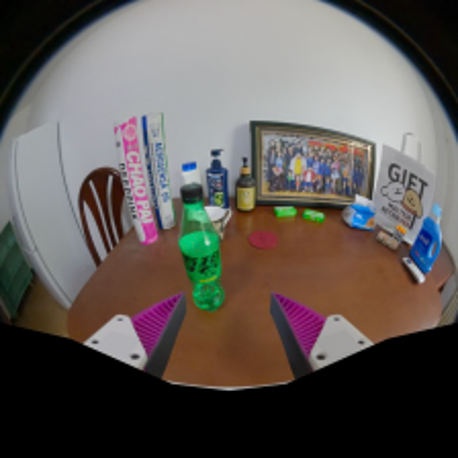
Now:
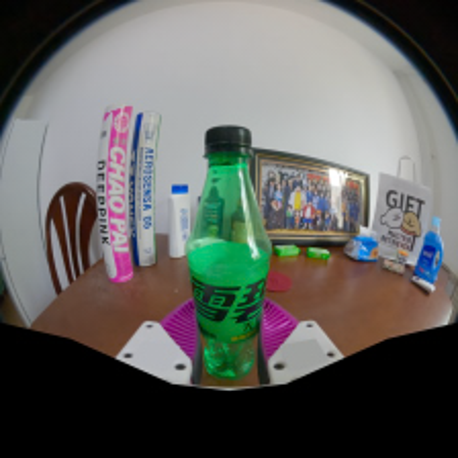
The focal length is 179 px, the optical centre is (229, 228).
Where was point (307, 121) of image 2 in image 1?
[309, 90]
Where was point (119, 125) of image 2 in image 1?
[129, 135]
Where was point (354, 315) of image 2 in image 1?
[320, 280]
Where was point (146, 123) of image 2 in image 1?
[151, 123]
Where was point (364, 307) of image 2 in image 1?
[334, 275]
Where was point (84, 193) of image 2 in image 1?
[111, 174]
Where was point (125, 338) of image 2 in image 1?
[151, 282]
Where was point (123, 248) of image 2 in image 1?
[149, 219]
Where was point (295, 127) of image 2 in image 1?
[296, 96]
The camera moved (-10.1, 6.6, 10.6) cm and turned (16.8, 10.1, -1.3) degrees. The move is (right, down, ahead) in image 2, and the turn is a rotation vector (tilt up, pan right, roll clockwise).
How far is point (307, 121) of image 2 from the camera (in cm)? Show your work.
In image 1: (309, 90)
Lens distortion: too large to triangulate
Depth by eye ≈ 63.1 cm
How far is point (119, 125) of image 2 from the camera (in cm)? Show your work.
In image 1: (129, 135)
Lens distortion: too large to triangulate
Depth by eye ≈ 26.0 cm
